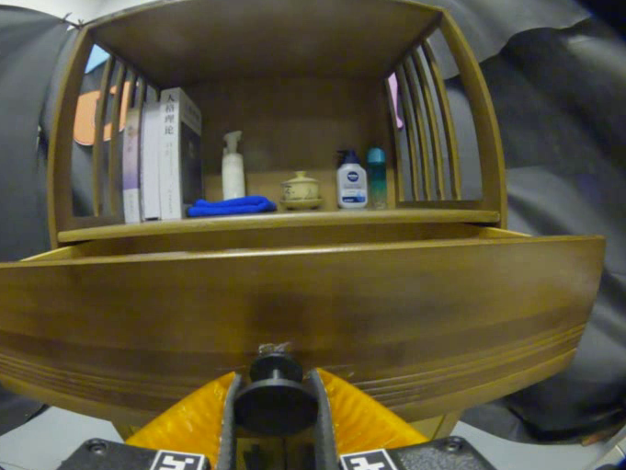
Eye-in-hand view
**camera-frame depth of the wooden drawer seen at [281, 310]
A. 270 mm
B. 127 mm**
B. 127 mm

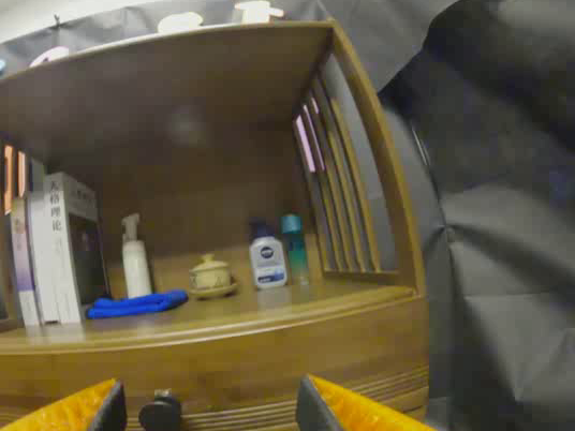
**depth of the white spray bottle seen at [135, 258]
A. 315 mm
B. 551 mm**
B. 551 mm

